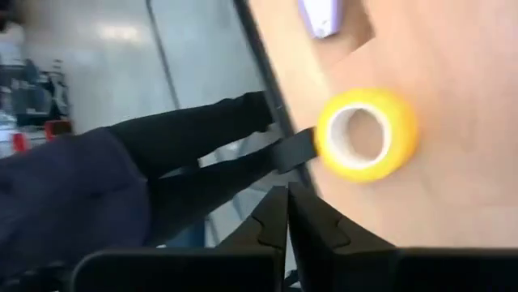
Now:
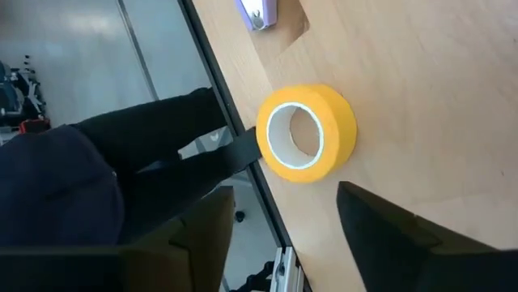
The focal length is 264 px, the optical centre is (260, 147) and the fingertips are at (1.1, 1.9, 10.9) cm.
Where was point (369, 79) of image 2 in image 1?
[436, 85]
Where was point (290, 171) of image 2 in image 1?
[349, 170]
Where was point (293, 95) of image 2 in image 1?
[358, 98]
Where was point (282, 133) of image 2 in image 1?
[341, 134]
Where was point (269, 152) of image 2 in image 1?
[328, 151]
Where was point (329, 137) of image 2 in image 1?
[397, 138]
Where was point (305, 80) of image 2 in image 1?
[368, 85]
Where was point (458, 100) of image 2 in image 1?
out of view
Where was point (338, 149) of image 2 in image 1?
[403, 151]
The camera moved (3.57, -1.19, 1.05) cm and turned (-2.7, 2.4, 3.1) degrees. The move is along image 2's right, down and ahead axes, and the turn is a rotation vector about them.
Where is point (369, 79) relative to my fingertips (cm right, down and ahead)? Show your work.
Match in image 1: (436, 85)
Lens distortion: small
With the camera's turn undone = (436, 85) rotated by (2.7, -2.4, -3.1) degrees = (419, 64)
Disparity in x = 419 - 369 = 50 px
Pixels from centre = 419 - 260 = 159 px
Depth = (focal length × move right - pixels from centre × move ahead) / disparity = (264 × 3.57 - 159 × 1.05) / 50 = (942.48 - 166.95) / 50 = 775.53 / 50 = 15.5 cm
Right of the camera = (x - centre x) × depth / focal length = (369 - 260) × 15.5 / 264 = 6.4 cm
Down from the camera = (y - centre y) × depth / focal length = (79 - 147) × 15.5 / 264 = -4.0 cm
Offset = (right, down, depth) - fingertips = (6.4, -4.0, 15.5) - (1.1, 1.9, 10.9) = (5.3, -5.9, 4.6) cm
Would closing now pinch that exact spot? no
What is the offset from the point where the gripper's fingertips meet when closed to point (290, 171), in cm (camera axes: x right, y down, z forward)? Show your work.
Match in image 1: (349, 170)
Lens distortion: small
With the camera's turn undone = (349, 170) rotated by (2.7, -2.4, -3.1) degrees = (337, 153)
Disparity in x = 337 - 290 = 47 px
Pixels from centre = 337 - 260 = 77 px
Depth = (focal length × move right - pixels from centre × move ahead) / disparity = (264 × 3.57 - 77 × 1.05) / 47 = (942.48 - 80.85) / 47 = 861.63 / 47 = 18.3 cm
Right of the camera = (x - centre x) × depth / focal length = (290 - 260) × 18.3 / 264 = 2.1 cm
Down from the camera = (y - centre y) × depth / focal length = (171 - 147) × 18.3 / 264 = 1.7 cm
Offset = (right, down, depth) - fingertips = (2.1, 1.7, 18.3) - (1.1, 1.9, 10.9) = (1.0, -0.2, 7.4) cm
Would closing now pinch that exact spot? no
